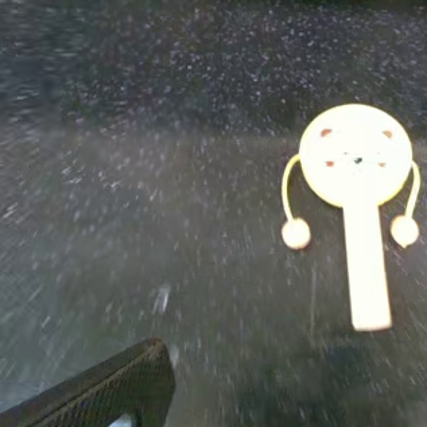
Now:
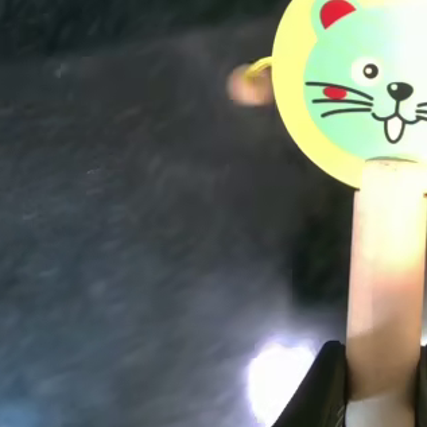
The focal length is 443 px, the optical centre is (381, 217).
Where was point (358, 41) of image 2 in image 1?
moved
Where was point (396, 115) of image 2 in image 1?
moved
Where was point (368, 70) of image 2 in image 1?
moved
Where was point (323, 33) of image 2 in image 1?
moved
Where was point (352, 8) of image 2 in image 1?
moved
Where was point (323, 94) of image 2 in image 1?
moved
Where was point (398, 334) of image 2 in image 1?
moved
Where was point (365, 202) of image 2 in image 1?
moved
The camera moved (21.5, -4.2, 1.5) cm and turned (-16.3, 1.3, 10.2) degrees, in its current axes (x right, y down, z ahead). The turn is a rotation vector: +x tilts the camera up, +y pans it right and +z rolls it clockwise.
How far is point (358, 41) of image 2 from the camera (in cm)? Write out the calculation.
Match in image 1: it moved, so can't triangulate
Depth by eye: about 8.0 cm
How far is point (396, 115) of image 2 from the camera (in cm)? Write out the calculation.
Match in image 1: it moved, so can't triangulate
Depth by eye: about 8.3 cm
